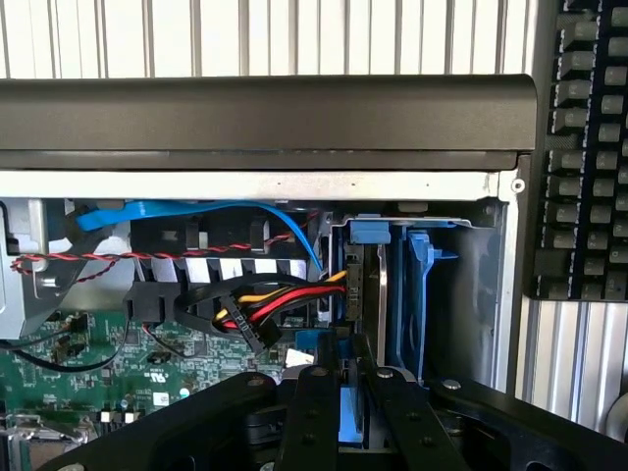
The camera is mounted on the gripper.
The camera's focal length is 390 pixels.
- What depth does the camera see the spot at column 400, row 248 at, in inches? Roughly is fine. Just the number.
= 8
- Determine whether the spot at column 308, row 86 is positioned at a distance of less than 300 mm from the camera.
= yes
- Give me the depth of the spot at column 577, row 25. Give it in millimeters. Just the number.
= 266
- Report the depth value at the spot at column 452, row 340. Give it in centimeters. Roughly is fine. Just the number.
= 21
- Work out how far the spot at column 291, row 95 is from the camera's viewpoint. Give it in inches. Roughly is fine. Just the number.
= 6
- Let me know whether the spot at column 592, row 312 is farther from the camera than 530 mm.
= no
